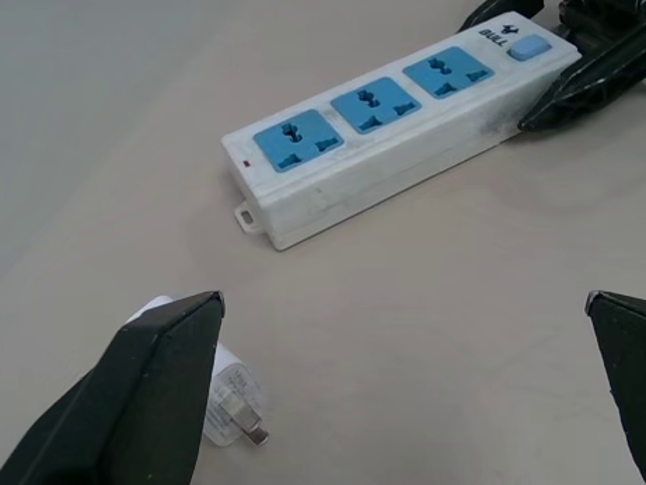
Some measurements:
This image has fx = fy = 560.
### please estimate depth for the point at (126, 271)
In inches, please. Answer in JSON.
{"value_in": 10.7}

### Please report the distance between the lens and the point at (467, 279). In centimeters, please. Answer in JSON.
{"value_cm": 23.3}

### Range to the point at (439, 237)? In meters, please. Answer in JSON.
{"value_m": 0.250}

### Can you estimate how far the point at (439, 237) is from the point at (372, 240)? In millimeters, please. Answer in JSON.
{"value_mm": 31}

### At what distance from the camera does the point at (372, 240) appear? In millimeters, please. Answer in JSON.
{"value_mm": 257}

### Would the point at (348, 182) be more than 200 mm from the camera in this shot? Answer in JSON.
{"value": true}

